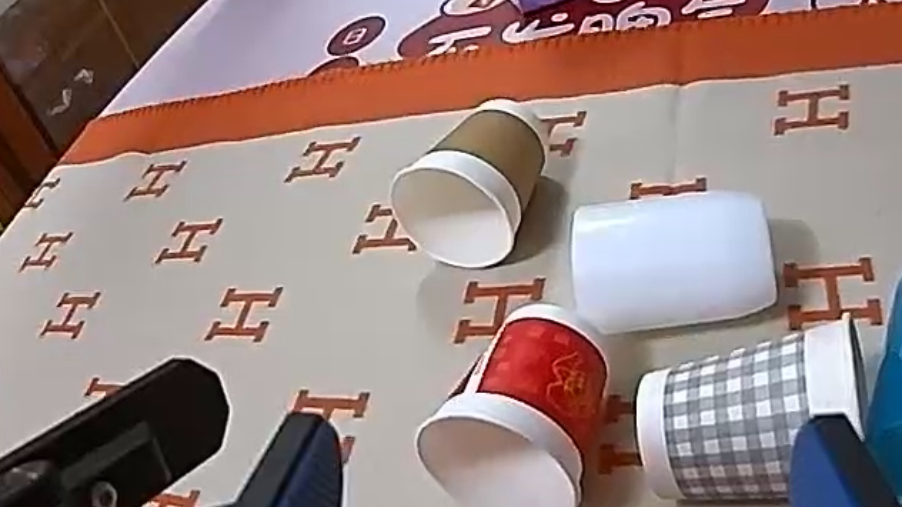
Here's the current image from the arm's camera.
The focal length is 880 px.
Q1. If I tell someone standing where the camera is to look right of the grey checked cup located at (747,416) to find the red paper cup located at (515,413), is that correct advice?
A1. no

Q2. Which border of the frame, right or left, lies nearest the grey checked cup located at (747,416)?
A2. right

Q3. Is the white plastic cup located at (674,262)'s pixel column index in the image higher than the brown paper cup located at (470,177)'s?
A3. yes

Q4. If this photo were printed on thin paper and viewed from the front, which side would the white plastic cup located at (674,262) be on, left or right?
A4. right

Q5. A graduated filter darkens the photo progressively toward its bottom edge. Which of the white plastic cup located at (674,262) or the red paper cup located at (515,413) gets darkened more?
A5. the red paper cup

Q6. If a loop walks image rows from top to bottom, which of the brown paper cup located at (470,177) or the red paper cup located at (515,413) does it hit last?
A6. the red paper cup

